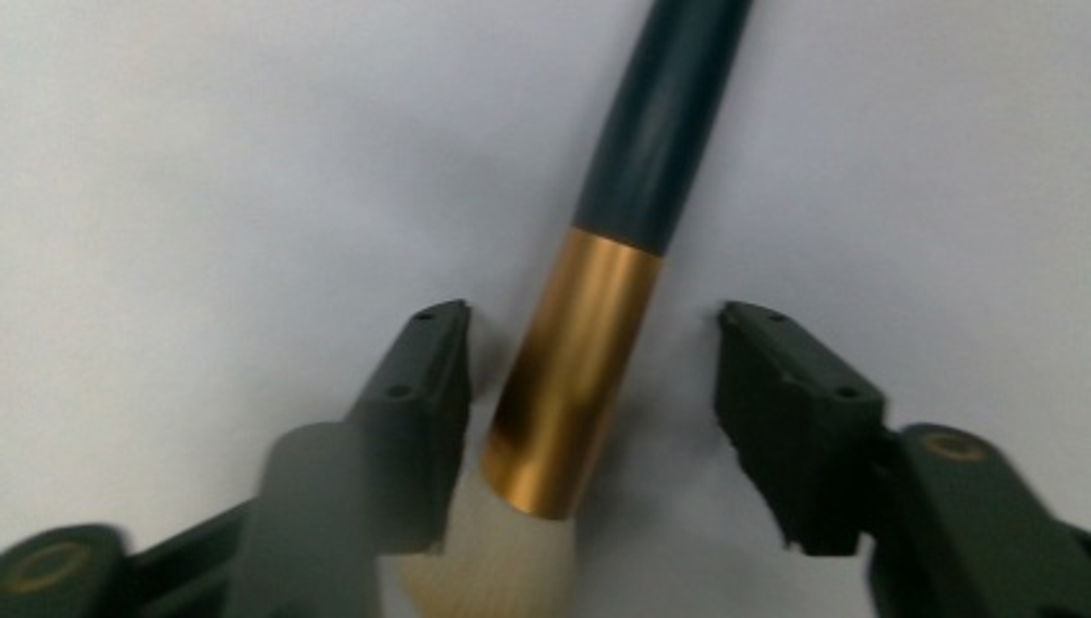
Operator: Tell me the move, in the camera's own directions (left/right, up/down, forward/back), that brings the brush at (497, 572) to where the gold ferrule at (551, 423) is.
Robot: 0.009 metres to the right / 0.025 metres up / 0.002 metres back
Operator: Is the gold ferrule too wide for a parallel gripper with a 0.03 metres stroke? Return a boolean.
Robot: false
